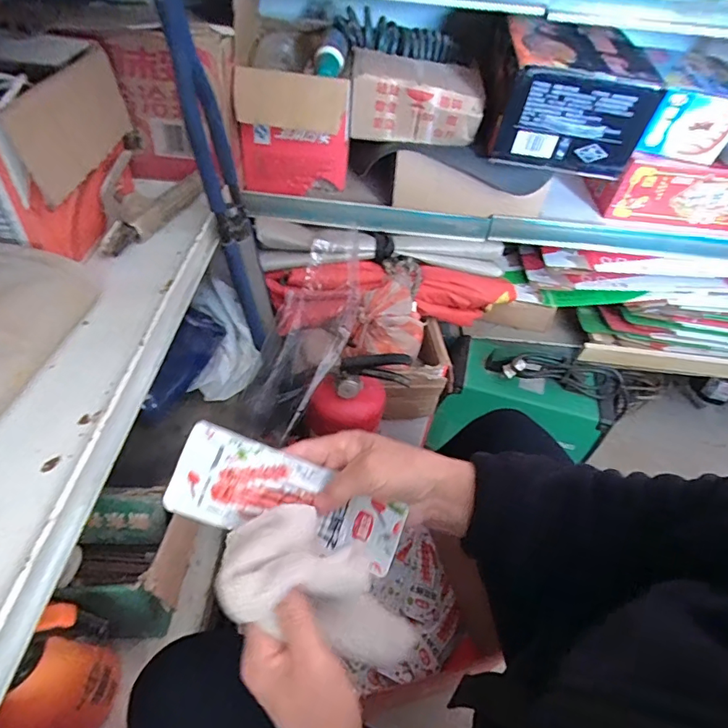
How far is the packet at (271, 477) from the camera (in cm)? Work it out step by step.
Opposite edges: (176, 462), (398, 547)
Actual size ≈ 17.9 cm
Apparent size = sqrt((398 - 176)^2 + (547 - 462)^2) = 238 px
Focal length ≈ 470 px
Distance = focal length * actual size / apparent size = 470 * 17.9 / 238 = 35.3 cm
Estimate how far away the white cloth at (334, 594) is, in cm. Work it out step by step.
Opposite edges: (215, 575), (418, 640)
Actual size ≈ 14.3 cm
Apparent size = sqrt((418 - 215)^2 + (640 - 575)^2) = 213 px
Distance = focal length * actual size / apparent size = 470 * 14.3 / 213 = 31.6 cm
